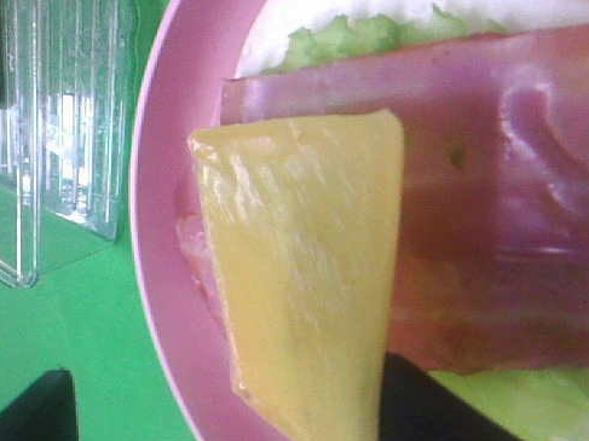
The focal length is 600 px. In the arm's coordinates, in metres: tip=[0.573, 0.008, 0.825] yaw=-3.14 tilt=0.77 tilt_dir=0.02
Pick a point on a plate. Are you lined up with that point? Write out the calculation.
Plate: pixel (212, 13)
Spot straight below the gripper: (242, 384)
Gap right in the picture ≈ -0.057 m
Gap up in the picture ≈ 0.071 m
Picture right, in the arm's axes = (cos(yaw), sin(yaw)) = (cos(-3.14), sin(-3.14)) = (-1.000, -0.002)
Picture up, in the arm's axes = (-sin(yaw), cos(yaw)) = (0.002, -1.000)
Move = gap right × picture right + gap up × picture up = -0.057 × (-1.000, -0.002) + 0.071 × (0.002, -1.000) = (0.057, -0.071) m
New position = tip + move = (0.573, 0.008) + (0.057, -0.071) = (0.630, -0.063) m
Length of the move = √(0.057² + (-0.071)²) = 0.091 m
Lined up (within 0.02 m)? 0.091 ≥ 0.02, so no
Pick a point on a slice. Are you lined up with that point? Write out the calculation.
Slice: pixel (300, 192)
Spot straight below the gripper: (242, 384)
Gap right in the picture ≈ 0.006 m
Gap up in the picture ≈ 0.042 m
Picture right, in the arm's axes = (cos(yaw), sin(yaw)) = (cos(-3.14), sin(-3.14)) = (-1.000, -0.002)
Picture up, in the arm's axes = (-sin(yaw), cos(yaw)) = (0.002, -1.000)
Move = gap right × picture right + gap up × picture up = 0.006 × (-1.000, -0.002) + 0.042 × (0.002, -1.000) = (-0.006, -0.042) m
New position = tip + move = (0.573, 0.008) + (-0.006, -0.042) = (0.567, -0.034) m
Length of the move = √((-0.006)² + (-0.042)²) = 0.042 m
Lined up (within 0.02 m)? 0.042 ≥ 0.02, so no
